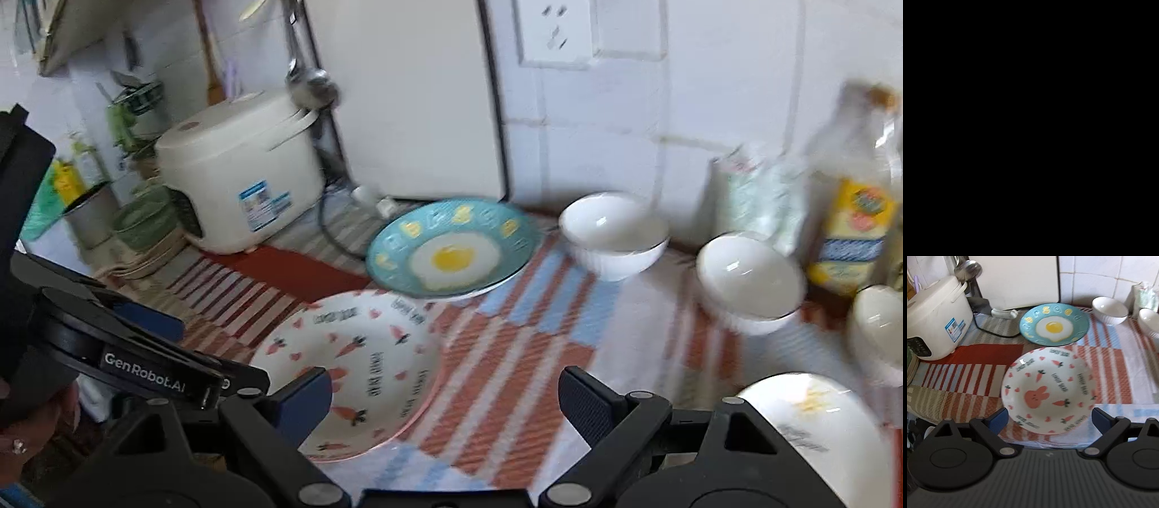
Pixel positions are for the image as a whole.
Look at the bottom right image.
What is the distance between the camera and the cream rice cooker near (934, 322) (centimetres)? It's 27.4 cm away.
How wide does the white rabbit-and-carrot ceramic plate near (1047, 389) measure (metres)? Somewhere near 0.194 m.
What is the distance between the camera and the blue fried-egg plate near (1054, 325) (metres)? It's about 0.411 m away.
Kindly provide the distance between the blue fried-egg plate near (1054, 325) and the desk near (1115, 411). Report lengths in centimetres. Best guess: 28.8 cm.
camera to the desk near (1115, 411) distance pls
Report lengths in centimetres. Depth: 28.6 cm.
